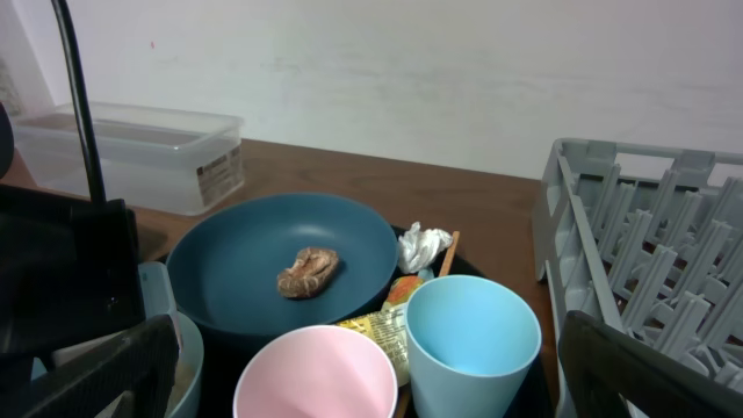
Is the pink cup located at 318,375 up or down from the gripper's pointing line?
For pointing at the pink cup located at 318,375, the required vertical shift in the gripper frame is down.
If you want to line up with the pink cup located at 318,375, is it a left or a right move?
Easy: left.
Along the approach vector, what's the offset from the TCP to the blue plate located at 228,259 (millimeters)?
I'd say 251 mm.
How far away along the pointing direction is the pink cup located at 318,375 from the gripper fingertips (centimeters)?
Something like 8.3 cm.
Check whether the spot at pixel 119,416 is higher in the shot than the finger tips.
No.
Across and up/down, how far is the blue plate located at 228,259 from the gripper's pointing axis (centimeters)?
It's 14.3 cm left and 13.4 cm down in the gripper's frame.
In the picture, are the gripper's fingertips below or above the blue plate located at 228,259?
In the picture, the gripper's fingertips are below the blue plate located at 228,259.
